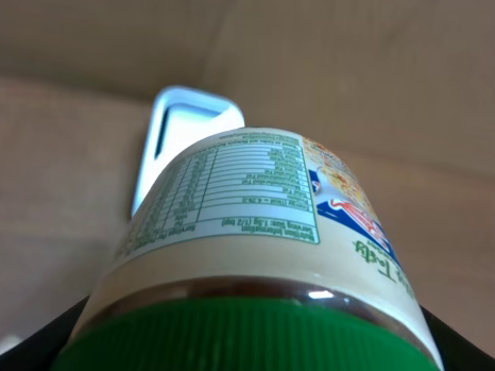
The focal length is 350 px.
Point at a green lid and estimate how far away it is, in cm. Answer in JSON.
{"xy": [256, 334], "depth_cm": 4.6}
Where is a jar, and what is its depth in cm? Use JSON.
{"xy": [253, 282], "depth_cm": 5.2}
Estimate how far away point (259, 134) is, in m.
0.095
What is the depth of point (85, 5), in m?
0.285
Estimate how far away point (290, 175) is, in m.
0.077
